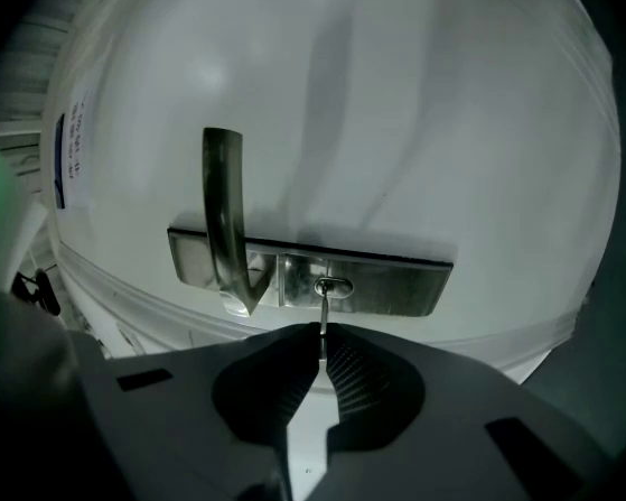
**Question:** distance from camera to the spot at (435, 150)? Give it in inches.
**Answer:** 4.5 inches

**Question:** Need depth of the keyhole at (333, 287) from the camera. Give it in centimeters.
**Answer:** 16.8 centimeters

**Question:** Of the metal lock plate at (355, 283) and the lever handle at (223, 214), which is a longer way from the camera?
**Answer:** the metal lock plate

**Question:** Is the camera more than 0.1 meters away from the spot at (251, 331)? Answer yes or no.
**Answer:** yes

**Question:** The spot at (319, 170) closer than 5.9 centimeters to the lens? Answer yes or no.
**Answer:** no

